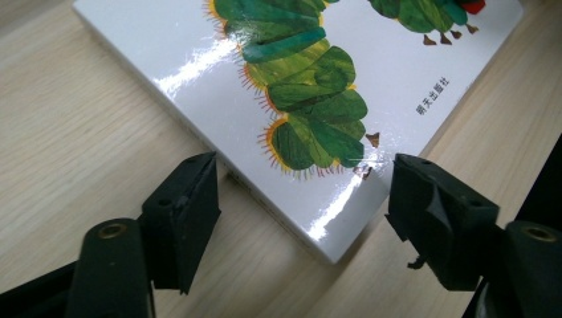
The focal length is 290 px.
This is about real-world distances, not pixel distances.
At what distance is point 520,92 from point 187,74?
0.167 meters

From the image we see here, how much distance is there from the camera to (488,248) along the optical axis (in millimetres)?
65

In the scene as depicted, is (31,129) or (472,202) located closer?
(472,202)

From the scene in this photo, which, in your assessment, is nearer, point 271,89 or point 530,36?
point 271,89

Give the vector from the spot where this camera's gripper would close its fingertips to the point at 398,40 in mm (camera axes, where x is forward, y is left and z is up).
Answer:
(2, -38, 55)

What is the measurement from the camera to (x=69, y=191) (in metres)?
0.099

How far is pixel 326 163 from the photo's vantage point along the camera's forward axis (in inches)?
3.70

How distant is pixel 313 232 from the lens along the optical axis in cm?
8.8

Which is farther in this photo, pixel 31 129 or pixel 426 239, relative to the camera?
pixel 31 129

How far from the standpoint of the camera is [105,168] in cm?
10.3

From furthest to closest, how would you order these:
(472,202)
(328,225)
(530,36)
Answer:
(530,36)
(328,225)
(472,202)

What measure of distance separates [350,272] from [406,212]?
0.037 metres

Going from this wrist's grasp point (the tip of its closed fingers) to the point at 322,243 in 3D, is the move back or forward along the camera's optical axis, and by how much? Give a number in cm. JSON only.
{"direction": "back", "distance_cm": 2.6}

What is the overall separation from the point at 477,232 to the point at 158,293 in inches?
3.63

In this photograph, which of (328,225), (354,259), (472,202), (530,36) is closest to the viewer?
(472,202)

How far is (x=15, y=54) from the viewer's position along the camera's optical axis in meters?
0.108

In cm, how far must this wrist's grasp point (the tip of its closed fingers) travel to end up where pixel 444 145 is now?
7.0

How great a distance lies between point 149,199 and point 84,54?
0.084m

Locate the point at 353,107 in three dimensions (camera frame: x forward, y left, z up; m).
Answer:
(0.101, -0.026, 0.018)

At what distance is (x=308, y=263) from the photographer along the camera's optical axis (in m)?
0.107

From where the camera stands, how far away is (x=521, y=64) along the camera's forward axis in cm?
15.6

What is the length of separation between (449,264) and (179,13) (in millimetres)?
110

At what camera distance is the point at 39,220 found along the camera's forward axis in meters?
0.095

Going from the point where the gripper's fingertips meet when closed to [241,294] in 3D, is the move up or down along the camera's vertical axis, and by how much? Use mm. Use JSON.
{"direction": "down", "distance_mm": 40}

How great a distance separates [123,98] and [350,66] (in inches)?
3.43

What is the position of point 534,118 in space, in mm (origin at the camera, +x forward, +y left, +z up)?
(147, -131, 21)

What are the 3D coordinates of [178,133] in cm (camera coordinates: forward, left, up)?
(11.1, 3.9, 1.0)
